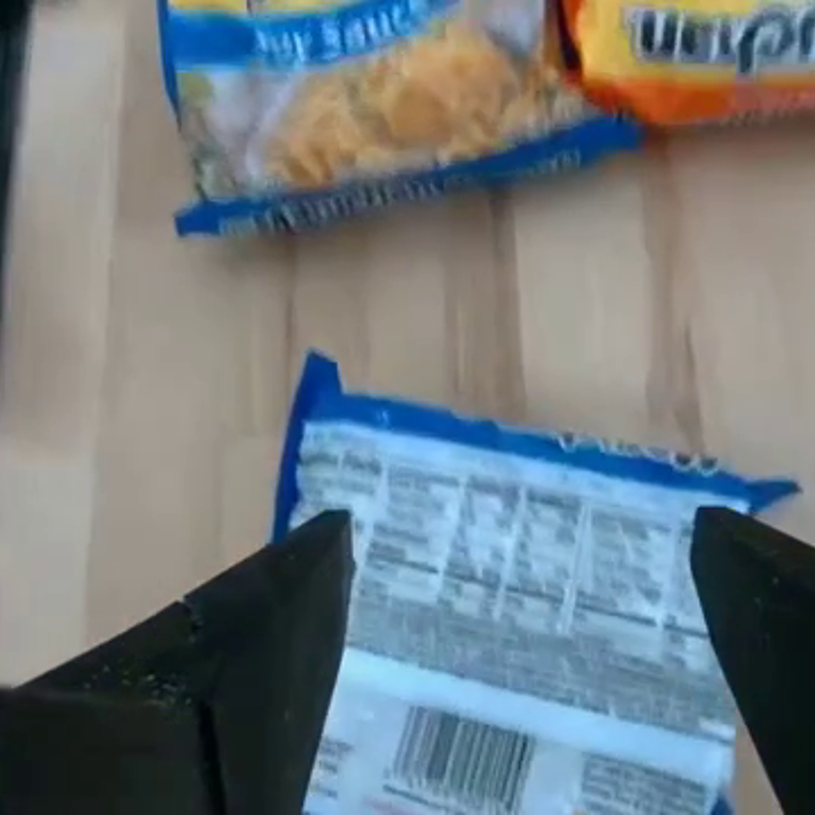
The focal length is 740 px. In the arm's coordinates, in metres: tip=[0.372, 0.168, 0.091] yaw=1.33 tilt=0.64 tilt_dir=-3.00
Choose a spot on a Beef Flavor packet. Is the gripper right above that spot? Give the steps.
Beef Flavor packet: at (533, 700)
Where the gripper would land: (571, 553)
Gap right in the image ≈ -0.010 m
Gap up in the image ≈ -0.032 m
Image right, in the arm's axes = (cos(yaw), sin(yaw)) = (cos(1.33), sin(1.33)) = (0.238, 0.971)
Image up, in the arm's axes = (-sin(yaw), cos(yaw)) = (-0.971, 0.238)
Move = gap right × image right + gap up × image up = -0.010 × (0.238, 0.971) + (-0.032) × (-0.971, 0.238) = (0.029, -0.017) m
New position = tip + move = (0.372, 0.168) + (0.029, -0.017) = (0.401, 0.151) m
Length of the move = √(0.029² + (-0.017)²) = 0.034 m
Lined up (within 0.02 m)? 0.034 ≥ 0.02, so no
